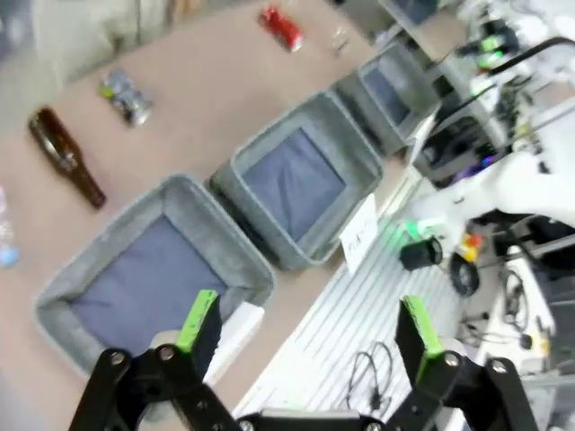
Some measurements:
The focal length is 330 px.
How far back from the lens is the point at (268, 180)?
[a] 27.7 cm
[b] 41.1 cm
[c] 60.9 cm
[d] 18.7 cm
c
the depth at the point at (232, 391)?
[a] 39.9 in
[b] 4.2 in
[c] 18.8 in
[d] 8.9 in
c
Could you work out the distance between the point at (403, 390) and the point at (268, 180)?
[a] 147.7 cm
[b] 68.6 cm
b
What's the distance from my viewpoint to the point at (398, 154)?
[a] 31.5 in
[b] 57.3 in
a
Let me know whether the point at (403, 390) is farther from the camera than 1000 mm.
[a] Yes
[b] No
b
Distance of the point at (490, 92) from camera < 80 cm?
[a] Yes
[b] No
b
